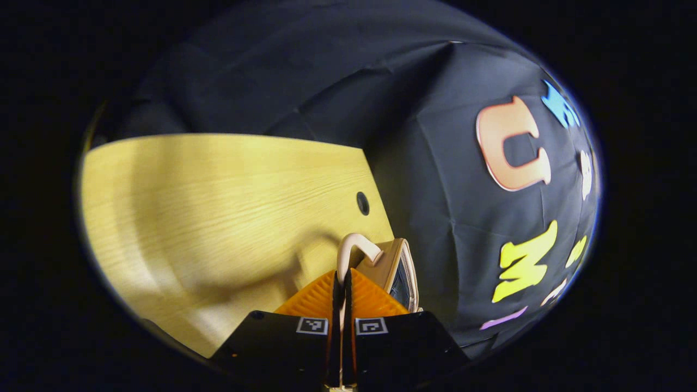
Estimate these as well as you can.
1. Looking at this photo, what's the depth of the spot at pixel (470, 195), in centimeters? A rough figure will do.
36
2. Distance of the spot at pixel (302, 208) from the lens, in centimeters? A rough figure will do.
18
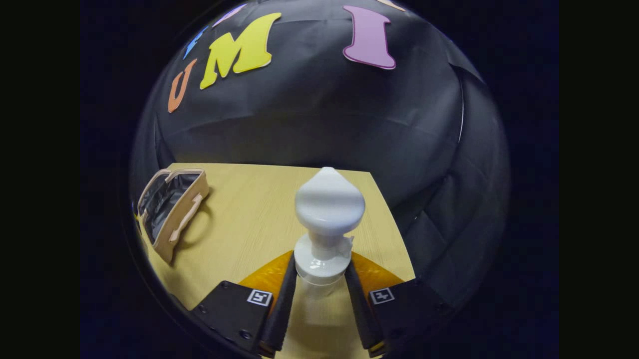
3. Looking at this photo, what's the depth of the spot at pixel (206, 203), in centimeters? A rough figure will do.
37
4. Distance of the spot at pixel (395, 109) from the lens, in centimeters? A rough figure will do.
42
